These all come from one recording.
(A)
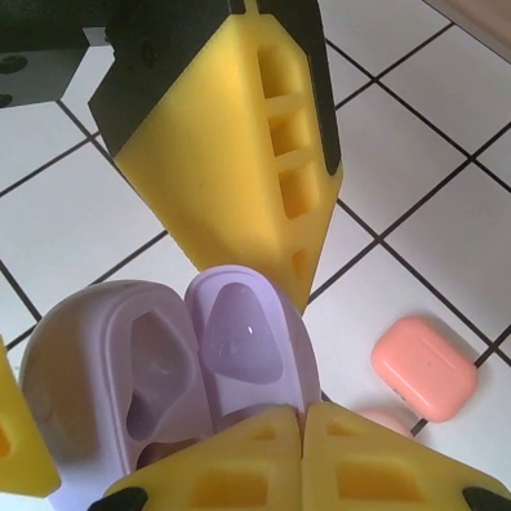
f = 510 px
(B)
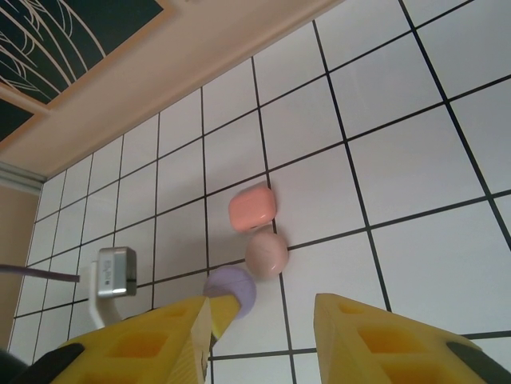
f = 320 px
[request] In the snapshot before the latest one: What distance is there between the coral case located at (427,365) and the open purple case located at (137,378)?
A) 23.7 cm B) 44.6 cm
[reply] A
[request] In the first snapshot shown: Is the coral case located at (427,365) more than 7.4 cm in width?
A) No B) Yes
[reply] A
